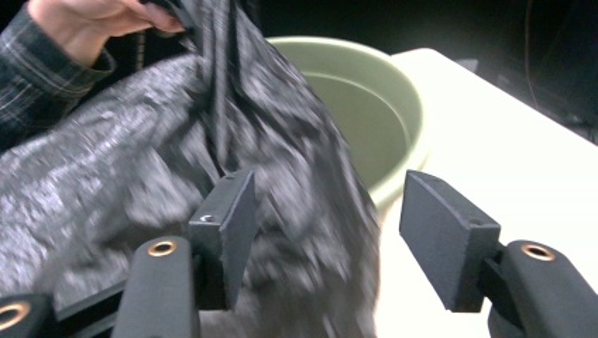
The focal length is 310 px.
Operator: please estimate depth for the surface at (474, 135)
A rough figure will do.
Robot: The camera sees the surface at (474, 135) at a depth of 451 mm.
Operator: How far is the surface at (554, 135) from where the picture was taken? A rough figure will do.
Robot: The camera sees the surface at (554, 135) at a depth of 435 mm.
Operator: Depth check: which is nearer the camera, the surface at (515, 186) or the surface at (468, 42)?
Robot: Looking at the surface at (515, 186) and the surface at (468, 42), the camera sits closer to the surface at (515, 186).
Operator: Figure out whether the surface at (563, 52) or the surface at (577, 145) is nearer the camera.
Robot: In this photo, of the surface at (577, 145) and the surface at (563, 52), the one closer to the camera is the surface at (577, 145).
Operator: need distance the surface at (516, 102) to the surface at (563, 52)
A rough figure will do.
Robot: From the surface at (516, 102) to the surface at (563, 52) it is 1162 mm.
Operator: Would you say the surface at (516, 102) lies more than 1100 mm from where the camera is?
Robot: No
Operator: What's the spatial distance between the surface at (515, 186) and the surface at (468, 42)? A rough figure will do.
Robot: The 3D distance between the surface at (515, 186) and the surface at (468, 42) comes to 1387 mm.
